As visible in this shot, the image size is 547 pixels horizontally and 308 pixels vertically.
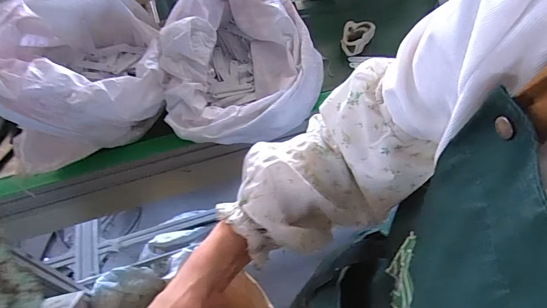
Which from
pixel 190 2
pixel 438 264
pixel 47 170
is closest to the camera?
pixel 438 264

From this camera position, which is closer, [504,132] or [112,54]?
[504,132]

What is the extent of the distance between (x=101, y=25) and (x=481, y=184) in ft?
2.51

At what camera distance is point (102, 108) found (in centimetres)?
56.6

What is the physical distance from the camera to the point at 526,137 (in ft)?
0.56

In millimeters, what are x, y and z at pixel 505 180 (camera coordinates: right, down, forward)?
(115, 13, 177)

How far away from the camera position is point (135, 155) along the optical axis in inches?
26.95

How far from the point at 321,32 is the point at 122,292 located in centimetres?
107.0

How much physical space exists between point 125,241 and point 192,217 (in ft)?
0.84

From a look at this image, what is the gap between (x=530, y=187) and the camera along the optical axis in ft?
0.50

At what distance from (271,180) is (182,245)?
42.57 inches

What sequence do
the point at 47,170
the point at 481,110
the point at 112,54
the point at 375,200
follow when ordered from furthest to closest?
the point at 112,54, the point at 47,170, the point at 375,200, the point at 481,110

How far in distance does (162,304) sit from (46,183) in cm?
48.1

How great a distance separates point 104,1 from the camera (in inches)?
27.10

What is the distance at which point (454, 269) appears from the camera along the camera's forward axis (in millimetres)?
206

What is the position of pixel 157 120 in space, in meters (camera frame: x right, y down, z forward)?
(-0.236, -0.068, 0.703)

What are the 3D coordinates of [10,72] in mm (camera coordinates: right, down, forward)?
(-422, -131, 549)

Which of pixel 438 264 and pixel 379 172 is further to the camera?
pixel 379 172

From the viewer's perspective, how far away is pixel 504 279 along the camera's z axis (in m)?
0.17

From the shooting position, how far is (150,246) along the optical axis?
50.19 inches

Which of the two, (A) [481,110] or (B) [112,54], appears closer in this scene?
(A) [481,110]

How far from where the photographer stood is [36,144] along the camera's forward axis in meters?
0.62

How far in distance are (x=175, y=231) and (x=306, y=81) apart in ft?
2.99
